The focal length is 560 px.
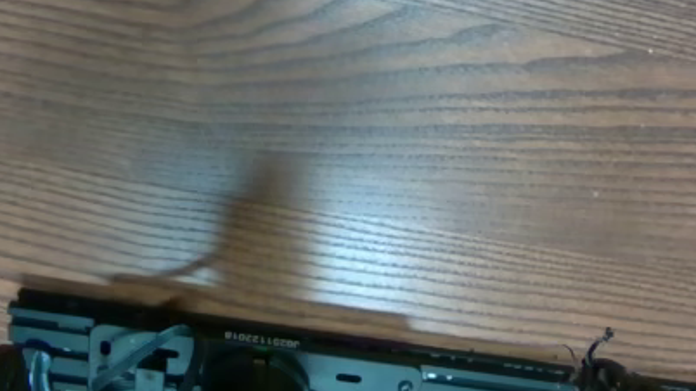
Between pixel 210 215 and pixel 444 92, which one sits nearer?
pixel 444 92

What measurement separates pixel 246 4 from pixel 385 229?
0.149 meters

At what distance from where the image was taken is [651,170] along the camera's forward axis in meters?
0.332

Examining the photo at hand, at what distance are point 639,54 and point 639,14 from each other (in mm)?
21

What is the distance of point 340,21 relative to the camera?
283mm

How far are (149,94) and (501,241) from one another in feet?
0.721

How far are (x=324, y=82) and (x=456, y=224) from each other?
11.6 centimetres

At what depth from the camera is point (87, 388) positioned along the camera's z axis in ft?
1.117

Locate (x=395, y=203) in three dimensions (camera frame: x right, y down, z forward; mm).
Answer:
(27, 4, 329)

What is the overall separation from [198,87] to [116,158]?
63 millimetres

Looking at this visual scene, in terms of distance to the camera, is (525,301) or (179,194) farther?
(525,301)

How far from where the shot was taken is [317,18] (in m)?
0.281

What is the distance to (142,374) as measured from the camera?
337 mm

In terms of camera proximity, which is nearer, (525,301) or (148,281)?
(148,281)

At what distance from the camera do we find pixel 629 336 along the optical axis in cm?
38.4

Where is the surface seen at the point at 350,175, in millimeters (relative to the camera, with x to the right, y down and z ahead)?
(1, -11, 320)

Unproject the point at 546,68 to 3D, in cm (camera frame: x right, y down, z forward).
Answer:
(10.4, -6.7, 30.2)

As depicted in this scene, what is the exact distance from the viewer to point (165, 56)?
28.3 cm

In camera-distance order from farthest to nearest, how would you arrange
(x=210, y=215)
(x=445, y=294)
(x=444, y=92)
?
(x=445, y=294) → (x=210, y=215) → (x=444, y=92)

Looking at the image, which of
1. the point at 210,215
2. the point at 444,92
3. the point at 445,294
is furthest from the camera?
the point at 445,294

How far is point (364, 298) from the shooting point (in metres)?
0.356

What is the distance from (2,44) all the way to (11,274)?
14.1 cm

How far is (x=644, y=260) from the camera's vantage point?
1.176ft
